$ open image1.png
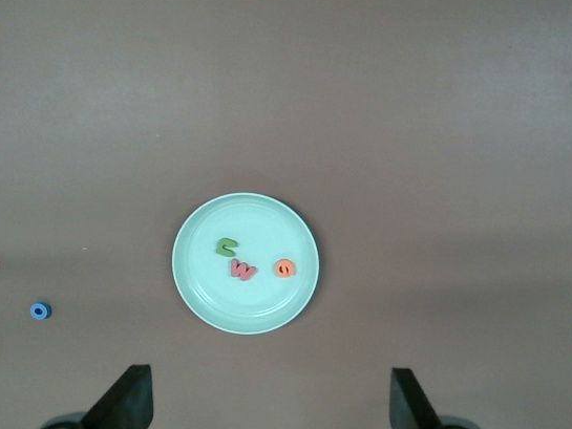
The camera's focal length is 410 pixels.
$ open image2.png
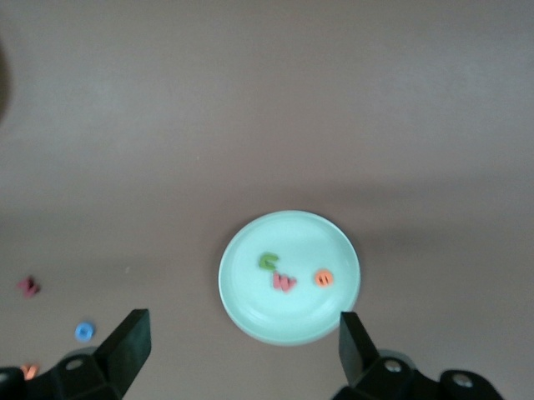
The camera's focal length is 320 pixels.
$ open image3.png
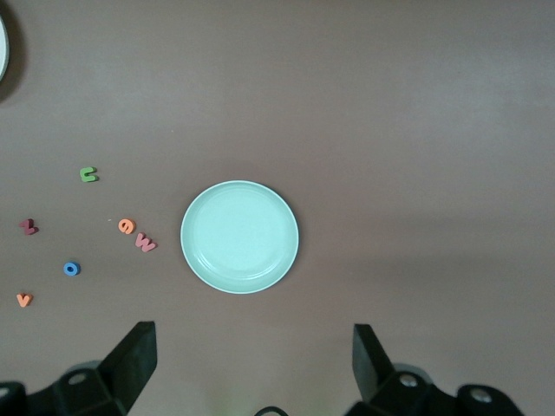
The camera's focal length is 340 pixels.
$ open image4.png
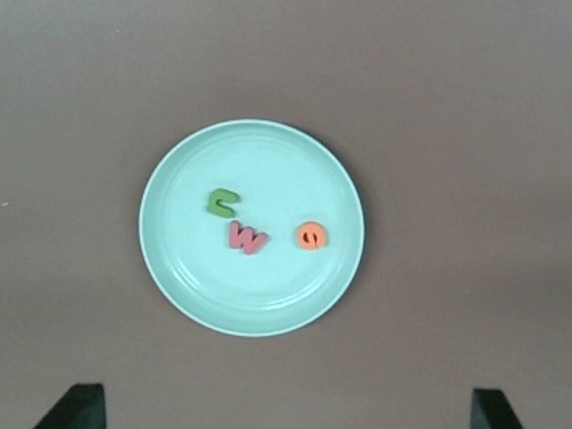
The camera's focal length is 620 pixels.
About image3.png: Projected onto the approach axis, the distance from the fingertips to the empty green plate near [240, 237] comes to 41.9 cm.
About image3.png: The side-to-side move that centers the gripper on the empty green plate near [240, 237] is 5.3 cm to the left.
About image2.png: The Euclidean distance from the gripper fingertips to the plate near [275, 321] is 33.8 cm.
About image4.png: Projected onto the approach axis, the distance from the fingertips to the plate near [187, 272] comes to 40.3 cm.
